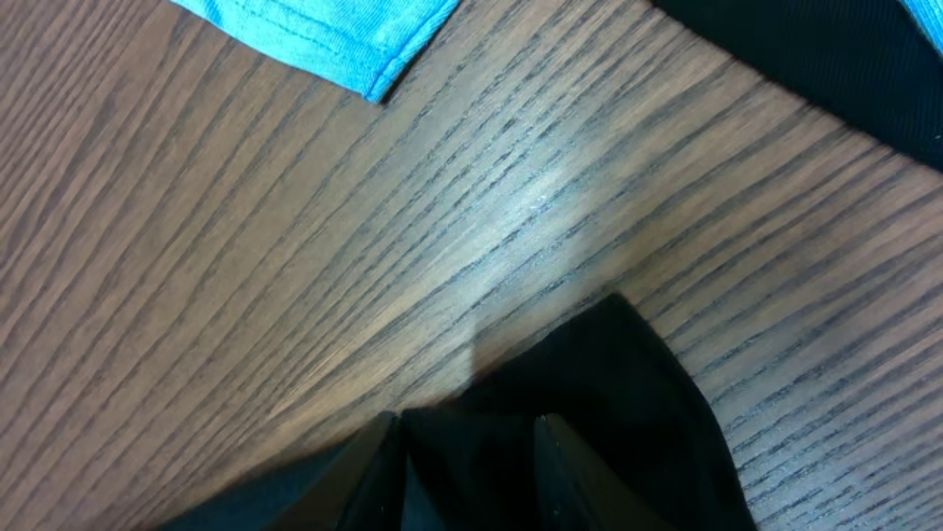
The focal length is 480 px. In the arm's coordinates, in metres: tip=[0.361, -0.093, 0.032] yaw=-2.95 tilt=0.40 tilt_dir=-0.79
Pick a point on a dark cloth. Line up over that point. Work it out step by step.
Dark cloth: pixel (600, 375)
Going straight down, the gripper lands at: (500, 375)
Gap right in the image ≈ 0.027 m
Gap up in the image ≈ 0.003 m
Image right, in the arm's axes = (cos(yaw), sin(yaw)) = (cos(-2.95), sin(-2.95)) = (-0.982, -0.190)
Image up, in the arm's axes = (-sin(yaw), cos(yaw)) = (0.190, -0.982)
Move = gap right × image right + gap up × image up = 0.027 × (-0.982, -0.190) + 0.003 × (0.190, -0.982) = (-0.026, -0.008) m
New position = tip + move = (0.361, -0.093) + (-0.026, -0.008) = (0.335, -0.101) m
Length of the move = √((-0.026)² + (-0.008)²) = 0.027 m
Already lined up (within 0.02 m)? 0.027 ≥ 0.02, so no
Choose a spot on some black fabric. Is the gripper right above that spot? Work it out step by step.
Black fabric: pixel (846, 50)
Going straight down, the gripper lands at: (500, 375)
Gap right in the image ≈ 0.075 m
Gap up in the image ≈ 0.080 m
Image right, in the arm's axes = (cos(yaw), sin(yaw)) = (cos(-2.95), sin(-2.95)) = (-0.982, -0.190)
Image up, in the arm's axes = (-sin(yaw), cos(yaw)) = (0.190, -0.982)
Move = gap right × image right + gap up × image up = 0.075 × (-0.982, -0.190) + 0.080 × (0.190, -0.982) = (-0.058, -0.093) m
New position = tip + move = (0.361, -0.093) + (-0.058, -0.093) = (0.303, -0.186) m
Length of the move = √((-0.058)² + (-0.093)²) = 0.110 m
Lined up (within 0.02 m)? 0.110 ≥ 0.02, so no
